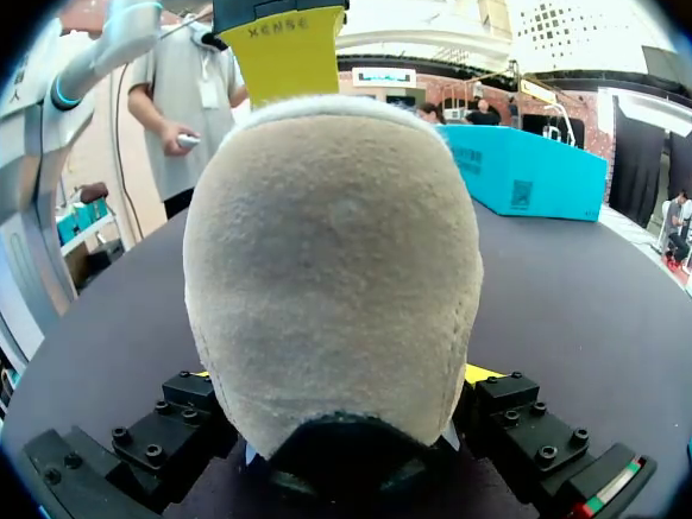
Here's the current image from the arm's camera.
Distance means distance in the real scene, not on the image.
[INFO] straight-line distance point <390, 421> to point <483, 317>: 5.4 inches
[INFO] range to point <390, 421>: 1.9 inches
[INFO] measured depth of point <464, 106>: 178.1 inches
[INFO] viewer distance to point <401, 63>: 165.6 inches
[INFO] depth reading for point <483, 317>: 6.0 inches
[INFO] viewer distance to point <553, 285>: 6.9 inches
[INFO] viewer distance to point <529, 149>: 10.9 inches
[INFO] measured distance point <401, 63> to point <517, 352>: 241.2 inches
